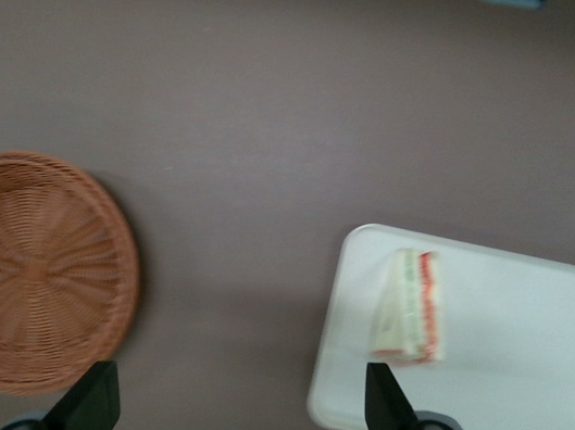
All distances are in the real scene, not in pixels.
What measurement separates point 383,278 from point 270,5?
1.224ft

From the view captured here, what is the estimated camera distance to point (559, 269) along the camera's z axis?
0.53 meters

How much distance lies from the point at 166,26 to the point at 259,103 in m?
0.15

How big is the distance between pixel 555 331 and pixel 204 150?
0.50 m

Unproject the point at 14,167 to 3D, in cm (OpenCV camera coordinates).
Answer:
(-32.9, -5.7, 50.0)

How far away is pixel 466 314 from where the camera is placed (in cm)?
53.1

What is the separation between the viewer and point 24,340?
20.88 inches

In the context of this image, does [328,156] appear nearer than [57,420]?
No

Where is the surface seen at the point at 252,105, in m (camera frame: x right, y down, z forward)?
(-0.044, -0.138, 0.541)

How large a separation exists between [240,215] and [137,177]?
0.14m

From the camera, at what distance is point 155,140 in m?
0.54

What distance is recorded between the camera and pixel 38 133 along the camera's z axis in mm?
547

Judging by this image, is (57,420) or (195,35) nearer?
(57,420)

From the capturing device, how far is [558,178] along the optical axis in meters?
0.53

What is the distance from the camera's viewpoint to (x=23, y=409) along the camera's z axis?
0.54m

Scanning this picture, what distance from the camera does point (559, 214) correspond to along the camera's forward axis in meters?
0.53

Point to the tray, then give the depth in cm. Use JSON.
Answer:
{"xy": [491, 358], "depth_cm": 52.9}
